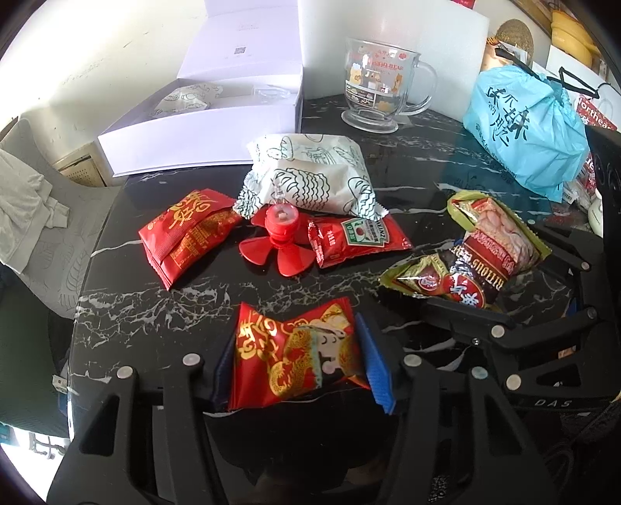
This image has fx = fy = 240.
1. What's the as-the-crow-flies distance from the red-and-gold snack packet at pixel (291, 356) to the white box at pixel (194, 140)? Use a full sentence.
The Euclidean distance from the red-and-gold snack packet at pixel (291, 356) to the white box at pixel (194, 140) measures 201 millimeters.
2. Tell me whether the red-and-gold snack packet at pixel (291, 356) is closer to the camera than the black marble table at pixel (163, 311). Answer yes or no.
Yes
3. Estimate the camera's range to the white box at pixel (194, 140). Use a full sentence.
Measured from the camera, the white box at pixel (194, 140) is 190 millimeters away.
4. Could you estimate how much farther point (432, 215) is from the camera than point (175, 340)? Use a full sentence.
Seen from the camera, point (432, 215) lies further off than point (175, 340) by about 63 millimeters.
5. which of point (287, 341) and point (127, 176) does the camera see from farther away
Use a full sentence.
Of point (287, 341) and point (127, 176), the more distant from the viewpoint is point (127, 176).
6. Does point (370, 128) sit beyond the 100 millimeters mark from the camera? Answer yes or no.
Yes
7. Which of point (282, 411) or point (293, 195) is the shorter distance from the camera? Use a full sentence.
Between point (293, 195) and point (282, 411), the nearer to the camera turns out to be point (282, 411).
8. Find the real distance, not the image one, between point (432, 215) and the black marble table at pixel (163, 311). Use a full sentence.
The real-world distance between point (432, 215) and the black marble table at pixel (163, 311) is approximately 216 millimeters.
